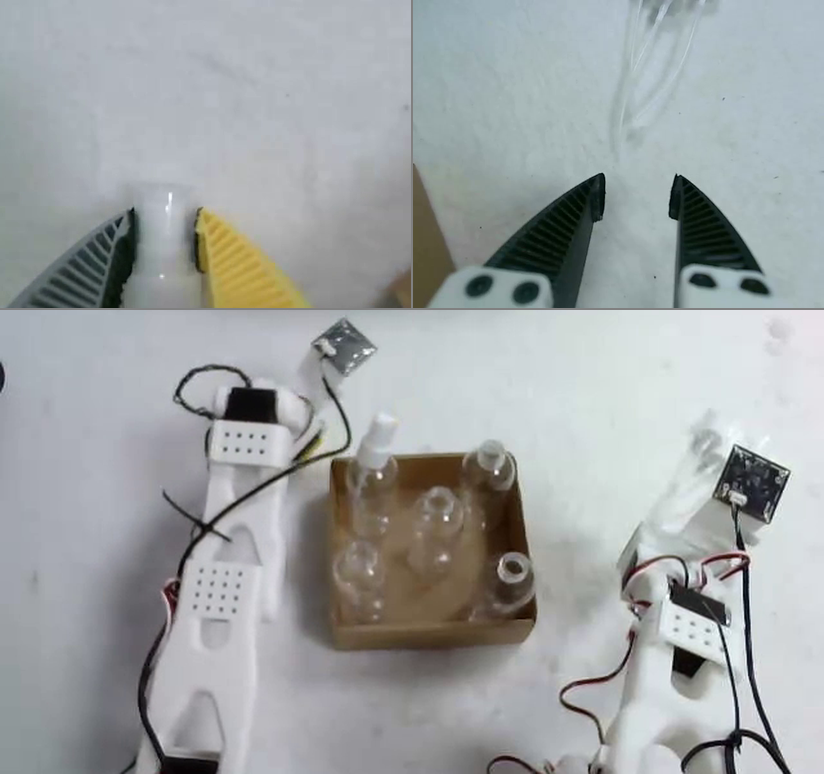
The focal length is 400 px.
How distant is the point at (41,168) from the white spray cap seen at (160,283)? ~6.3 centimetres
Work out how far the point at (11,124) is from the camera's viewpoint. ~14.5 centimetres
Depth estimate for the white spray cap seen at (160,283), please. ~11.6 centimetres
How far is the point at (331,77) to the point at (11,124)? ~11.2 centimetres
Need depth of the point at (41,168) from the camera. ~14.3 centimetres
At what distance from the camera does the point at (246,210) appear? ~12.9 centimetres
